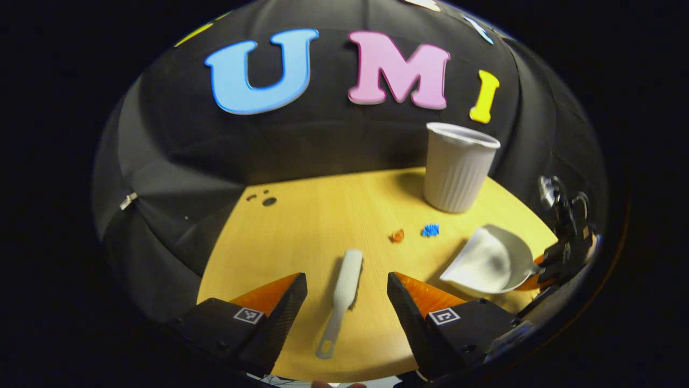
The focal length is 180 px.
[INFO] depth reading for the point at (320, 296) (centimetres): 29
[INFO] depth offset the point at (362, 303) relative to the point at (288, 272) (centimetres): -7
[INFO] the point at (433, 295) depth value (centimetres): 9
